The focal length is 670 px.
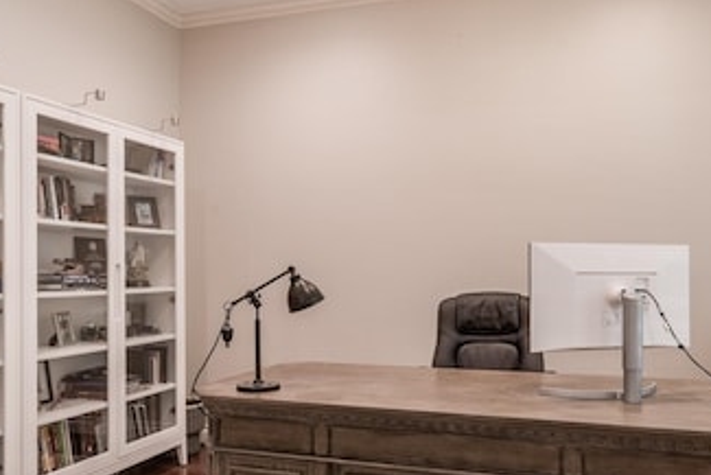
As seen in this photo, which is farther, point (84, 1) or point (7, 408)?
point (84, 1)

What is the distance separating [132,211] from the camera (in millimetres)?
3960

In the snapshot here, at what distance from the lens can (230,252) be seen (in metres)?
4.64

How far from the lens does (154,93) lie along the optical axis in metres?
4.62

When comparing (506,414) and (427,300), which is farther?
(427,300)

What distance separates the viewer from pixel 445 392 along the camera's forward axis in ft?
7.32

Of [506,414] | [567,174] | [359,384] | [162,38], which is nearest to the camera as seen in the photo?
[506,414]

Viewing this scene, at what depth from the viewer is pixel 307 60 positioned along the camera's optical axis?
444 cm

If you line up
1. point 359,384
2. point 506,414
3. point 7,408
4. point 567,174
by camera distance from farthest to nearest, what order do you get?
point 567,174
point 7,408
point 359,384
point 506,414

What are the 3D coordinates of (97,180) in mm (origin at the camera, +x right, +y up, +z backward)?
(-1376, 301, -3699)

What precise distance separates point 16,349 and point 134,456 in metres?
1.02

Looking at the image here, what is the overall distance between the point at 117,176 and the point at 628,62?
2905 mm

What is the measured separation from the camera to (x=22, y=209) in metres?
3.15

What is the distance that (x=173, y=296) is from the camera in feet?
13.5

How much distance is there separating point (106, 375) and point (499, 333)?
82.3 inches

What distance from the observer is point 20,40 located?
3646 mm

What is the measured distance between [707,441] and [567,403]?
45 cm

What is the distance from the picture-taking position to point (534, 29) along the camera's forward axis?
391 cm

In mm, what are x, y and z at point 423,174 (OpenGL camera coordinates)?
(426, 388, -4133)

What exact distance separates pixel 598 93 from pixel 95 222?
2.86 metres

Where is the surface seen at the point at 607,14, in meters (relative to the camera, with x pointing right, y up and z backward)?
(1.43, 1.26, -3.76)

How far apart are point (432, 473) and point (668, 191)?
239 cm
